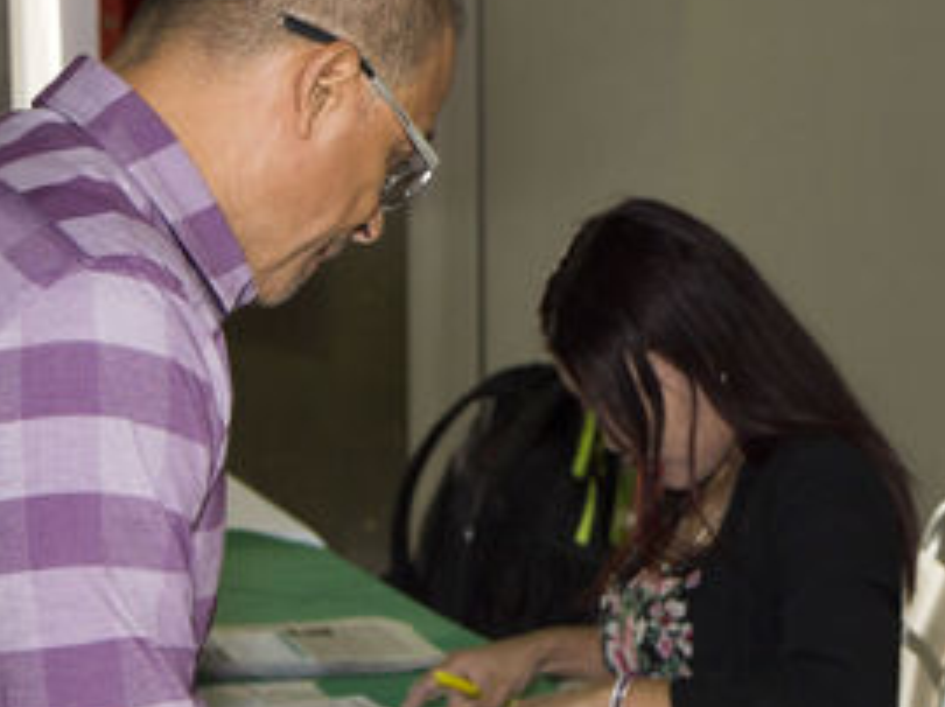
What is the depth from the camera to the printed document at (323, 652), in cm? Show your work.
Opposite edges: (203, 663), (442, 650)
Real size parallel to the image plane ≈ 31.5 cm
Size in pixels = sqrt((442 - 203)^2 + (663 - 650)^2) = 239 px
Focal length ≈ 2410 px
Distance = focal length * real size / size in pixels = 2410 * 31.5 / 239 = 317.6 cm
